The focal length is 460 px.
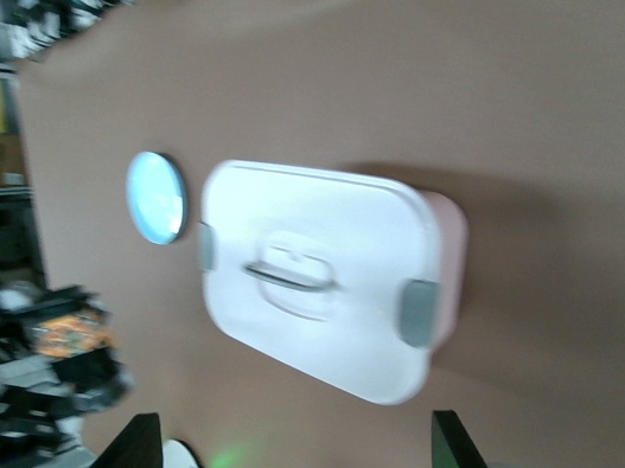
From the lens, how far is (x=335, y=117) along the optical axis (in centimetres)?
63.9

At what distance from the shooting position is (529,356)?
51.3 cm

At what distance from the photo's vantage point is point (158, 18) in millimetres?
862

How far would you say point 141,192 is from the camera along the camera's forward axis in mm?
947

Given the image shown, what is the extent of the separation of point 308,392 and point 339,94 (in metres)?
0.47

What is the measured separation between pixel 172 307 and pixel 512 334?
2.297ft

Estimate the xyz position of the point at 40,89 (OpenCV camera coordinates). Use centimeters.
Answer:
(-70.8, -37.7, 122.6)

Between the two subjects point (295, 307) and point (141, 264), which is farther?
point (141, 264)

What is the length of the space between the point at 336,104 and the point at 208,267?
11.02 inches

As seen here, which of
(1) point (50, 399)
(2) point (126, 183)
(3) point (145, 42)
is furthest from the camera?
(2) point (126, 183)

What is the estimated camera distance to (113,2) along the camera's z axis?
0.94 meters

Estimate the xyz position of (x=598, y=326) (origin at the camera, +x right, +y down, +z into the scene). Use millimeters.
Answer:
(300, 97, 465)

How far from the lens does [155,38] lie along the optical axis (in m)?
0.87

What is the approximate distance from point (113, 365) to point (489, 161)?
42.9cm

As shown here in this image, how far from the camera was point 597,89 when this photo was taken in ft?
1.44

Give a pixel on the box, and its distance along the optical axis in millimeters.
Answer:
[324,311], 497 millimeters

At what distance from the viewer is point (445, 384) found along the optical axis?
0.59m

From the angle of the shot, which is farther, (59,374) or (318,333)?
(318,333)
